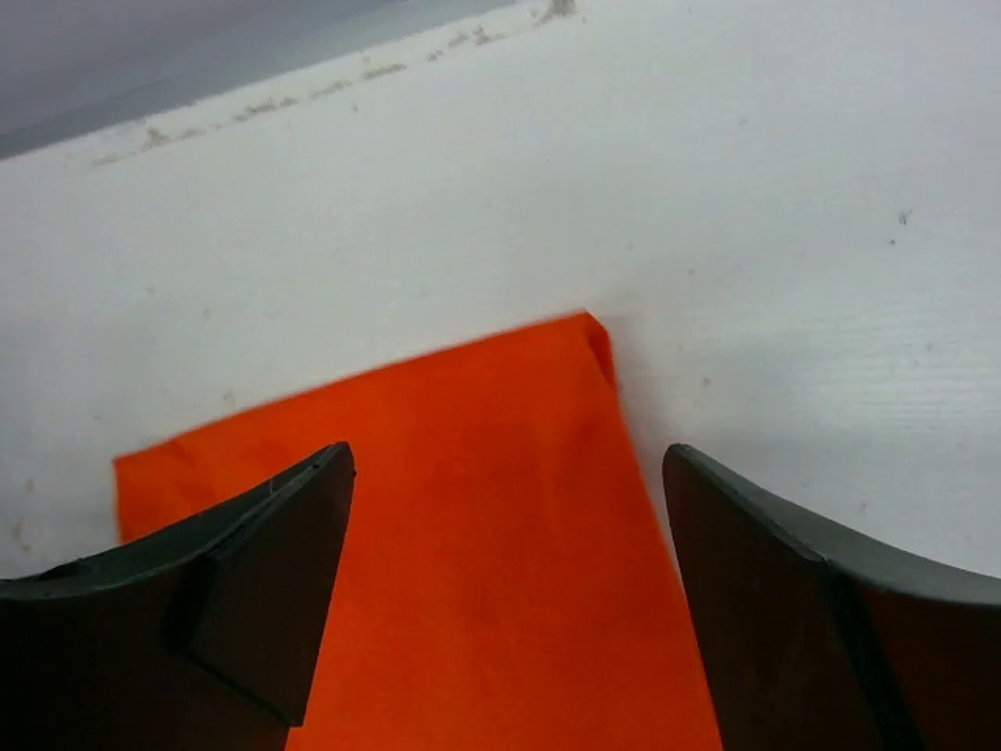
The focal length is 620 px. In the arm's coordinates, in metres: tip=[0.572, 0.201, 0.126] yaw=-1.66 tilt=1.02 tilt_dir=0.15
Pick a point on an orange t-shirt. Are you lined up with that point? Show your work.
Orange t-shirt: pixel (424, 534)
Going straight down, the gripper lands at: (603, 453)
Error right in the picture: about -0.078 m
Error up in the picture: about -0.034 m
Picture right, in the arm's axes = (cos(yaw), sin(yaw)) = (cos(-1.66), sin(-1.66)) = (-0.089, -0.996)
Picture up, in the arm's axes = (-sin(yaw), cos(yaw)) = (0.996, -0.089)
Move = error right * picture right + error up * picture up = -0.078 * (-0.089, -0.996) + (-0.034) * (0.996, -0.089) = (-0.027, 0.081) m
New position = tip + move = (0.572, 0.201) + (-0.027, 0.081) = (0.545, 0.282) m
Length of the move = sqrt((-0.027)^2 + 0.081^2) = 0.085 m
Lined up (within 0.02 m)? 0.085 >= 0.02, so no
